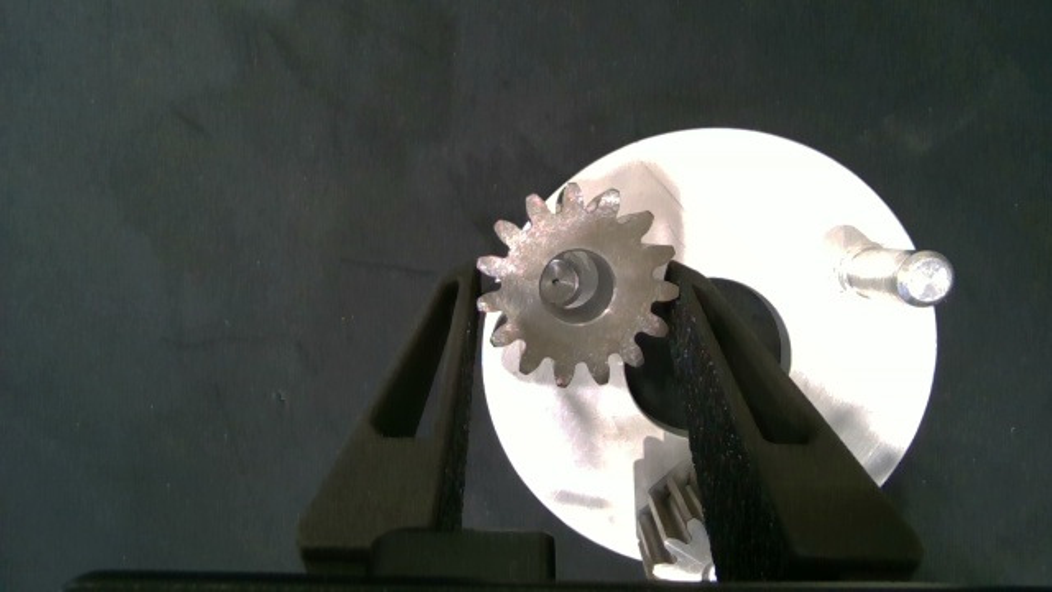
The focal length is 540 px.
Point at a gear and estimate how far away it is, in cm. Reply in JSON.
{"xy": [576, 296], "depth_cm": 12.3}
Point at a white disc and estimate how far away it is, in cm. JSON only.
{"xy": [750, 198], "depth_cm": 15.4}
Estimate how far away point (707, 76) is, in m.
0.16
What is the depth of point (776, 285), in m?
0.16
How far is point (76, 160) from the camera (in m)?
0.17
